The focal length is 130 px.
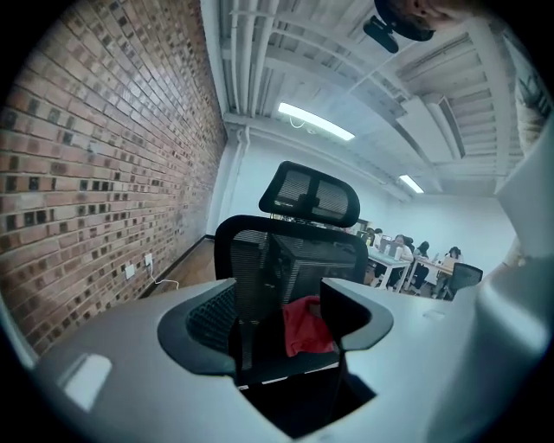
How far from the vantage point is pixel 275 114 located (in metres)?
2.303

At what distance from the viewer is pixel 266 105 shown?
6.757 feet

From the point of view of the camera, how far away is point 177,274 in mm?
1286

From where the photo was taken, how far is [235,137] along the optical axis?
102.15 inches

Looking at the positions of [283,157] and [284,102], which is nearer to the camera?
[284,102]

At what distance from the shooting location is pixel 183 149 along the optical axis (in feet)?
3.608

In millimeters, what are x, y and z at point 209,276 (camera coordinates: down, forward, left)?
(777, 1510, 896)

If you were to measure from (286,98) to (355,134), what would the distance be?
62.10 inches

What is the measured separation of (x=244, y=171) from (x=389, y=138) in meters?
3.053

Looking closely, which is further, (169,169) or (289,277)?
(169,169)

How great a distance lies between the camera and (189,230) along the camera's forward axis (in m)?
1.751

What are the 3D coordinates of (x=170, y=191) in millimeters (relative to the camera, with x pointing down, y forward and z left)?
(-258, 1088, 1083)

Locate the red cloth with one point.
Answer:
(307, 325)

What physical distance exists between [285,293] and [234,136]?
3.205 m

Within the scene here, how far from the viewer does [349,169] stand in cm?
282.2

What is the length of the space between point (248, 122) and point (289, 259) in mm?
2504

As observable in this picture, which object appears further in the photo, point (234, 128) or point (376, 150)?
point (376, 150)

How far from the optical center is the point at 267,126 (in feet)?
6.921
